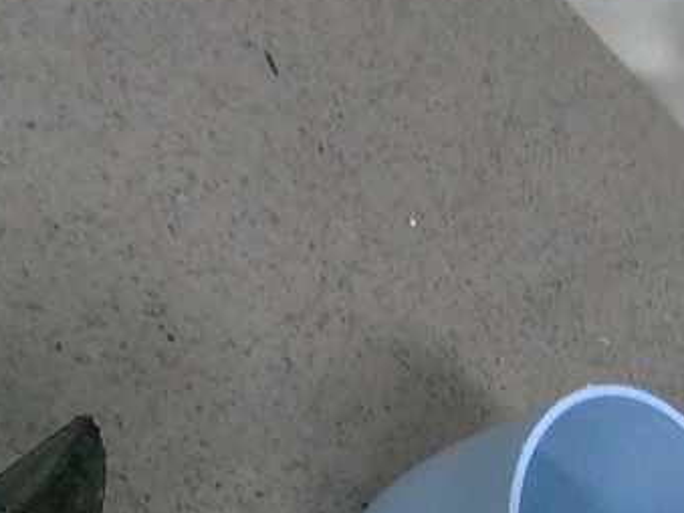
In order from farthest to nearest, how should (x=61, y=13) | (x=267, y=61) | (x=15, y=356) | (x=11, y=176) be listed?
(x=267, y=61) > (x=61, y=13) > (x=11, y=176) > (x=15, y=356)

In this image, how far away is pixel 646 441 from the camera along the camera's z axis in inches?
8.48

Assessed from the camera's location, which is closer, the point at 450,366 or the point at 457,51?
the point at 450,366

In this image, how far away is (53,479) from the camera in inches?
3.35

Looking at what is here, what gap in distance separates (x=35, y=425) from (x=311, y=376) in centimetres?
9.3

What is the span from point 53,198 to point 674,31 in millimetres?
326

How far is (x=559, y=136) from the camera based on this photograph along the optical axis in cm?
39.7

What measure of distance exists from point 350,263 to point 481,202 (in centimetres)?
7.8

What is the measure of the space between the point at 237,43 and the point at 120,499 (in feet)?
0.592

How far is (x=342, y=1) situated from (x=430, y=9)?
5.0cm

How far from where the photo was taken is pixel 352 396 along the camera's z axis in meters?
0.286

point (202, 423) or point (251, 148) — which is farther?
point (251, 148)

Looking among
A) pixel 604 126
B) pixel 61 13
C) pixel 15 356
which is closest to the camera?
pixel 15 356

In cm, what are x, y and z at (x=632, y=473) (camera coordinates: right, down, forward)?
(8.4, 6.2, 22.6)

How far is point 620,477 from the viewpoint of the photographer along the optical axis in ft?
0.754

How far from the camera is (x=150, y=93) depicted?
296mm

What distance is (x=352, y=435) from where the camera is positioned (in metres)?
0.280

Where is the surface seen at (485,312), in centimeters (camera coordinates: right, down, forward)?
(5.9, 2.3, 33.1)

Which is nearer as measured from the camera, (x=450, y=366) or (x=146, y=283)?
(x=146, y=283)

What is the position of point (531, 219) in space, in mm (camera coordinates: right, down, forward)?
(86, -17, 365)

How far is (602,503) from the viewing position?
237 millimetres

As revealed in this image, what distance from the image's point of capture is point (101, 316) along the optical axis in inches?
10.05

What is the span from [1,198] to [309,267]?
0.107 m
